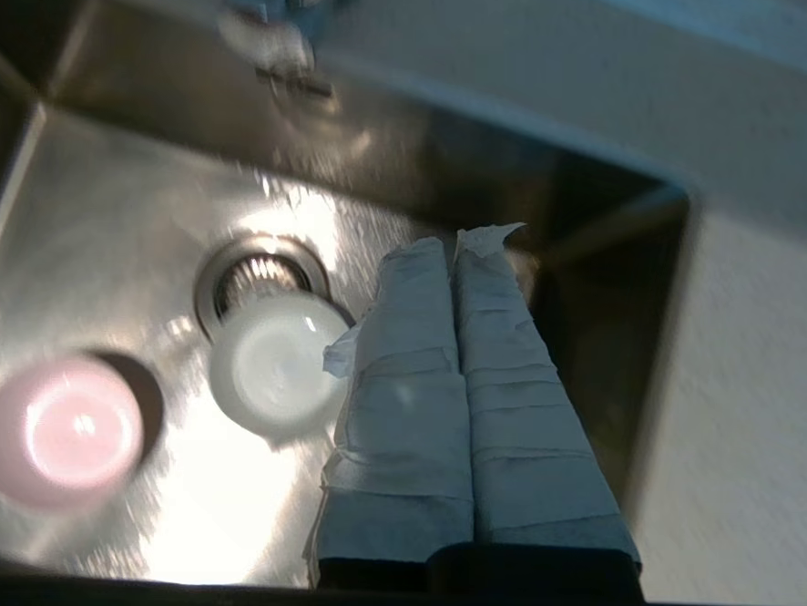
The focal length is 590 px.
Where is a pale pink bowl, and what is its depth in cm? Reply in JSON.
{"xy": [61, 431], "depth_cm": 49.3}
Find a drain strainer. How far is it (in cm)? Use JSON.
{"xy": [259, 275], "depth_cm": 52.1}
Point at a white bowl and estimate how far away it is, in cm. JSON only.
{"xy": [273, 364], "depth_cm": 51.2}
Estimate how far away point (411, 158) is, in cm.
41.5
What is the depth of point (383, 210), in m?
0.53
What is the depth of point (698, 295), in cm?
33.9
